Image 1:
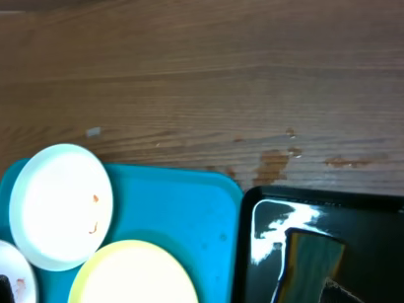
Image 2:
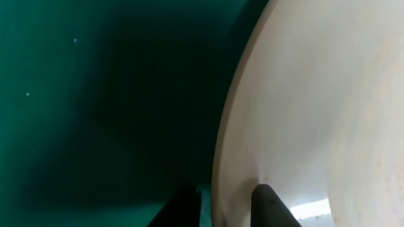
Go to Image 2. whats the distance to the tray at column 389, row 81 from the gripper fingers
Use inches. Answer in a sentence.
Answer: The tray at column 389, row 81 lies roughly 2.4 inches from the fingertips.
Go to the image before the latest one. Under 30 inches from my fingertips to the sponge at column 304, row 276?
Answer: yes
